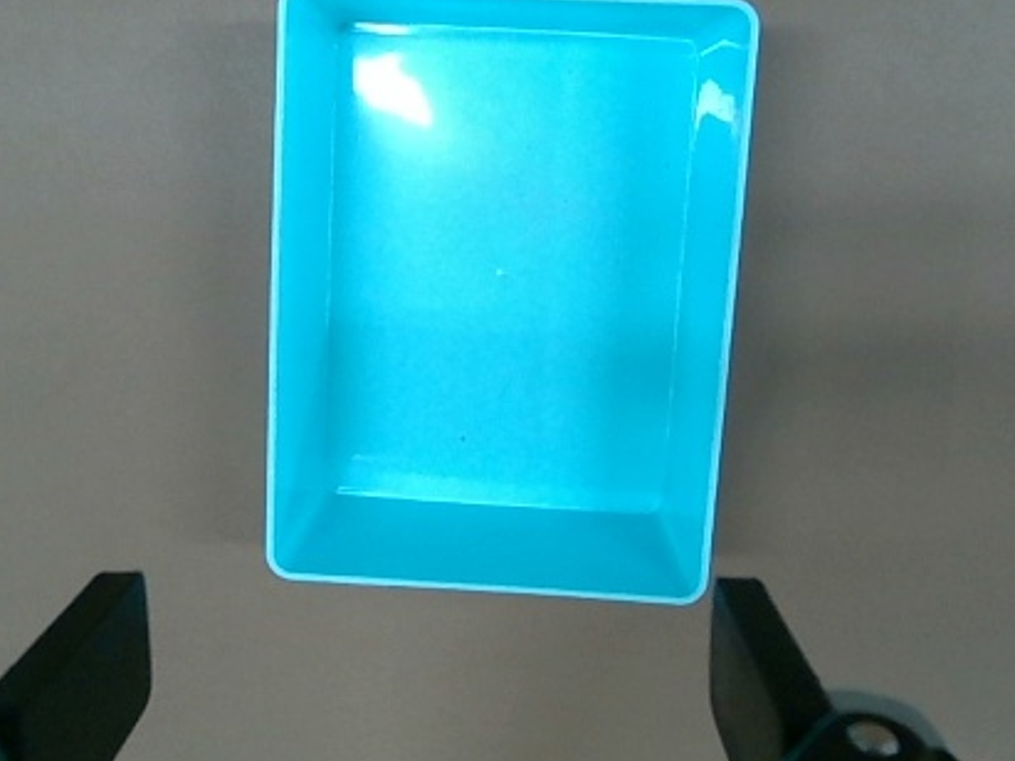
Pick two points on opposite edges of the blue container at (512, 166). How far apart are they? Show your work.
True size: about 24.3 cm
Edge pixels: (272, 281), (731, 302)
Apparent size = sqrt((731 - 272)^2 + (302 - 281)^2) = 459 px
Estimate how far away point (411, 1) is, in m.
0.505
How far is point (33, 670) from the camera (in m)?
0.122
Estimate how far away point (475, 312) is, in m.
0.601
